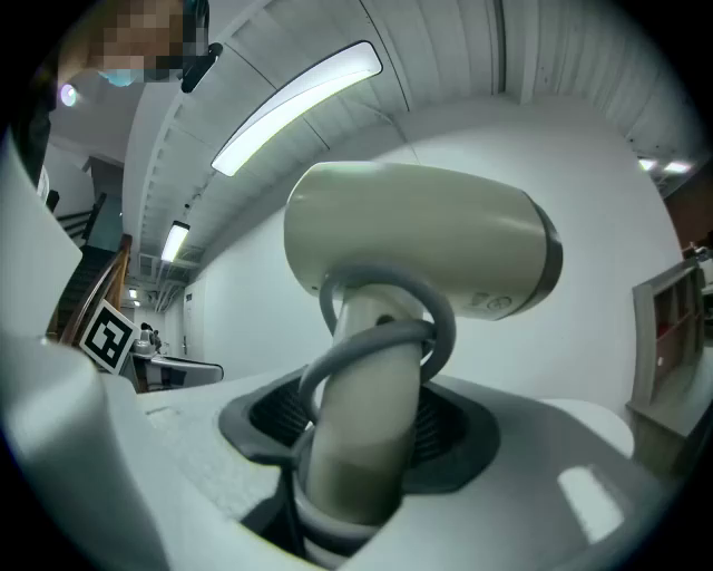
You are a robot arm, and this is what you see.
Along the optical axis, the point at [495, 368] is offset behind the point at [365, 200] by 48.7 cm.
Along the optical axis, the point at [266, 334] is offset behind the point at [355, 259] by 115.6 cm.
Along the optical axis, the point at [295, 286] is offset behind the point at [421, 196] by 108.6 cm.
